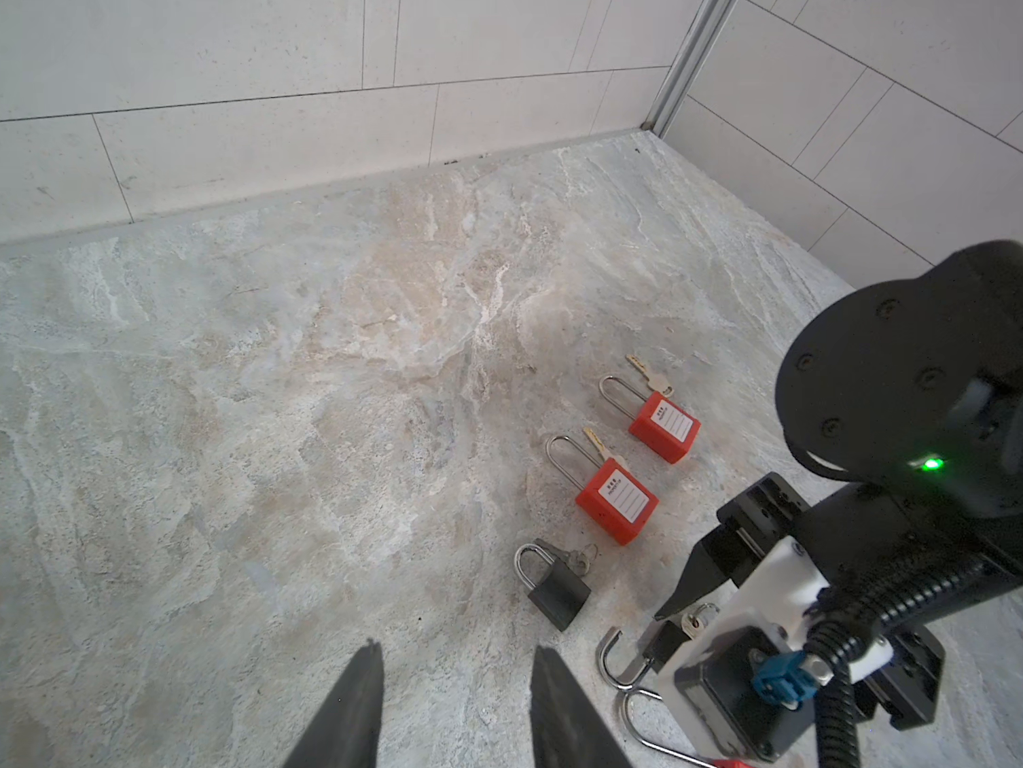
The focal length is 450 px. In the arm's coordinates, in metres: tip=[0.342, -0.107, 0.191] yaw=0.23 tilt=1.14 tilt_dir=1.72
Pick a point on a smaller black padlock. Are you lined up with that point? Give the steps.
Smaller black padlock: at (558, 595)
Where the gripper would land if lowered vertically: (384, 742)
Error right in the image ≈ 0.101 m
Error up in the image ≈ 0.071 m
Image right, in the arm's axes = (cos(yaw), sin(yaw)) = (cos(0.23), sin(0.23)) = (0.974, 0.228)
Image up, in the arm's axes = (-sin(yaw), cos(yaw)) = (-0.228, 0.974)
Move = error right · image right + error up · image up = 0.101 · (0.974, 0.228) + 0.071 · (-0.228, 0.974) = (0.082, 0.092) m
Goal = tip + move = (0.342, -0.107) + (0.082, 0.092) = (0.424, -0.015) m
Distance to move = √(0.082² + 0.092²) = 0.123 m
Lined up (within 0.02 m)? 0.123 ≥ 0.02, so no
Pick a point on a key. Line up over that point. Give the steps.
Key: at (657, 382)
Where the gripper would land if lowered vertically: (384, 742)
Error right in the image ≈ 0.230 m
Error up in the image ≈ 0.258 m
Image right, in the arm's axes = (cos(yaw), sin(yaw)) = (cos(0.23), sin(0.23)) = (0.974, 0.228)
Image up, in the arm's axes = (-sin(yaw), cos(yaw)) = (-0.228, 0.974)
Move = error right · image right + error up · image up = 0.230 · (0.974, 0.228) + 0.258 · (-0.228, 0.974) = (0.165, 0.304) m
Goal = tip + move = (0.342, -0.107) + (0.165, 0.304) = (0.507, 0.197) m
Distance to move = √(0.165² + 0.304²) = 0.346 m
Already lined up (within 0.02 m)? 0.346 ≥ 0.02, so no
